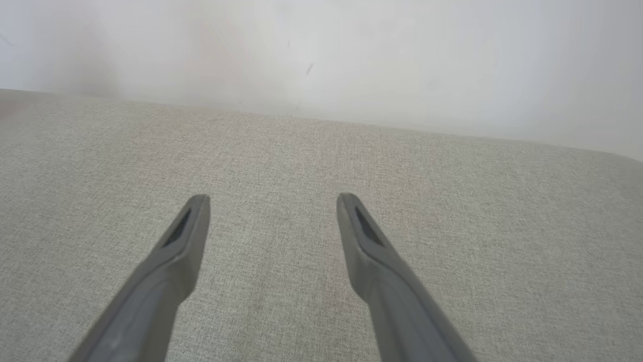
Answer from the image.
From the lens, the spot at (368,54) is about 0.446m away.
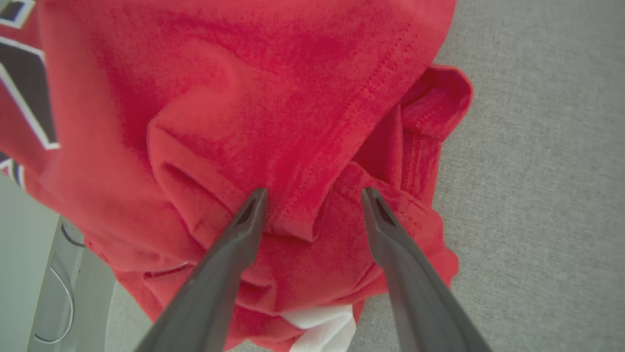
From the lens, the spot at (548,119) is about 0.107m away.
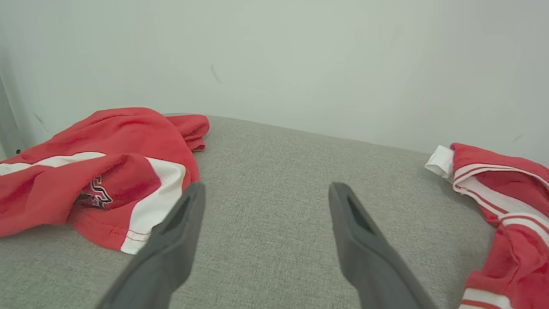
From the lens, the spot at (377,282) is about 0.068m away.
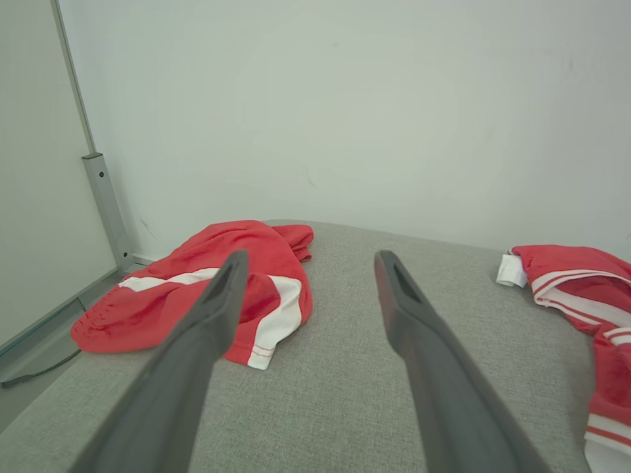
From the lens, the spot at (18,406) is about 0.520m away.
